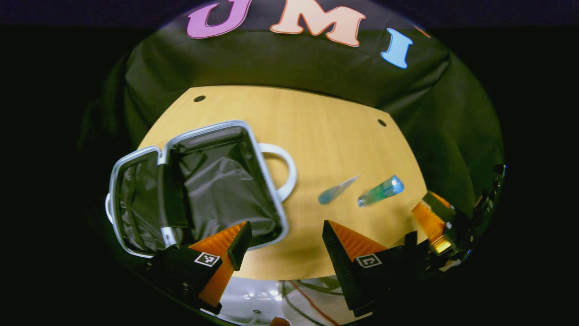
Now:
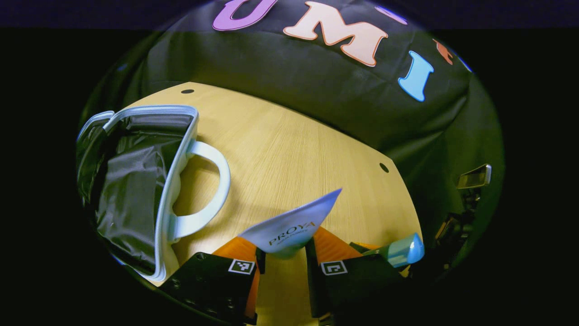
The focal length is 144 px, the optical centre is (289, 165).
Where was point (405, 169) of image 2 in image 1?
[402, 118]
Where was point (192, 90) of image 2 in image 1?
[204, 96]
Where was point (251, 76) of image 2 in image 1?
[252, 70]
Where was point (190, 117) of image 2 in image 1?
[240, 127]
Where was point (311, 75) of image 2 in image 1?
[305, 60]
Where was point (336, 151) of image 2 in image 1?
[341, 119]
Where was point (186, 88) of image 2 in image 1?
[196, 95]
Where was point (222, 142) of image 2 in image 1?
[265, 135]
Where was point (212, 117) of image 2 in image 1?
[243, 116]
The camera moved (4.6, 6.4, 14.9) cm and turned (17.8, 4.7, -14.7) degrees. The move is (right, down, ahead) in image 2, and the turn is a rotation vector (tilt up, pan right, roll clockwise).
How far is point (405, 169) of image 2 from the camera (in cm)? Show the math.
Match in image 1: (402, 118)
Lens distortion: too large to triangulate
Estimated depth ~ 59.4 cm
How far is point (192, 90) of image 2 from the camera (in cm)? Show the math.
Match in image 1: (204, 96)
Lens distortion: too large to triangulate
Estimated depth ~ 41.0 cm
